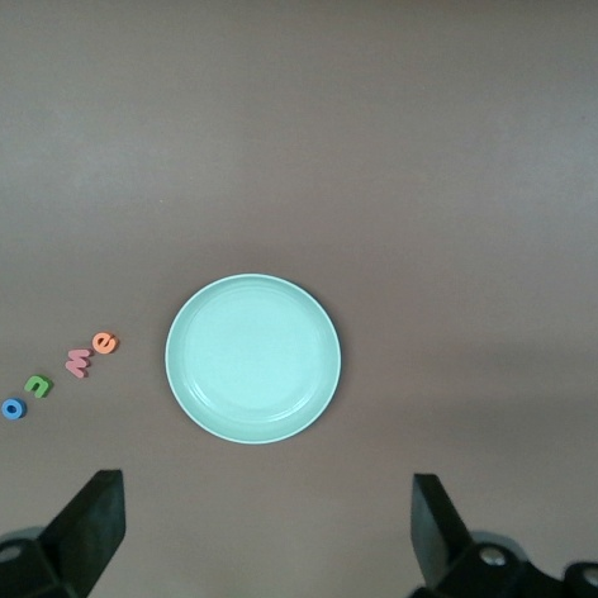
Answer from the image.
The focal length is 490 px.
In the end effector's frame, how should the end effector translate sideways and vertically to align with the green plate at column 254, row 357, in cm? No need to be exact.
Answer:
Left: 4 centimetres and down: 5 centimetres.
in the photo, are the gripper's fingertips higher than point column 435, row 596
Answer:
Yes.
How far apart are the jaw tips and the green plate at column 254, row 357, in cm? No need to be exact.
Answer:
42 centimetres.
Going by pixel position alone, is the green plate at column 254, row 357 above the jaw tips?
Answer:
Yes.
